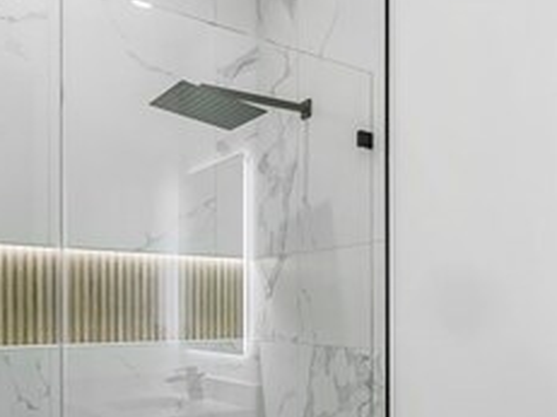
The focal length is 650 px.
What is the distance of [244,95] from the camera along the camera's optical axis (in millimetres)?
2184

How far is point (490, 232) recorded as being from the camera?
1.59 meters

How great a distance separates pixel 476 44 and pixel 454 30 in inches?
4.3

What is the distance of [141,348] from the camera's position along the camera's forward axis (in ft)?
6.41

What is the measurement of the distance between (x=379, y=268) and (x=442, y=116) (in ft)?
1.64

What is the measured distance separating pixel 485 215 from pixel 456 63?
439mm

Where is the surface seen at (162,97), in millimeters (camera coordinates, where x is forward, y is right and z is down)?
(2093, -295, -298)

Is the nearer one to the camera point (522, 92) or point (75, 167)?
point (522, 92)

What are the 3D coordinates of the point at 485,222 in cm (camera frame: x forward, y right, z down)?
(161, 53, 3)

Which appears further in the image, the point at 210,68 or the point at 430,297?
the point at 210,68

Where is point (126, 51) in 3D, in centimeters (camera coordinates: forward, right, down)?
(208, -38, -41)

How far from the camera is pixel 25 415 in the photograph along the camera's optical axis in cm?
195

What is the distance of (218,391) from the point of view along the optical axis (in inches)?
81.4

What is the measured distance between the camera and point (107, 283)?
6.44 ft

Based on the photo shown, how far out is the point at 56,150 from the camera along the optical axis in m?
2.02

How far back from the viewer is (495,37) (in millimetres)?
1651

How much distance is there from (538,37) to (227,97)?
38.5 inches

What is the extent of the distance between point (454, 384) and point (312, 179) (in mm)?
869

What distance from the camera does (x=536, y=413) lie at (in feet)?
4.52

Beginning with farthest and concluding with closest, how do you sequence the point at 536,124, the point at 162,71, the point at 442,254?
the point at 162,71
the point at 442,254
the point at 536,124

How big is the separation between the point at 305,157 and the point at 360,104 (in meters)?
0.25

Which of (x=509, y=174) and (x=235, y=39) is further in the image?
(x=235, y=39)

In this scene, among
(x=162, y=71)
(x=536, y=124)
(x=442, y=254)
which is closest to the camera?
(x=536, y=124)
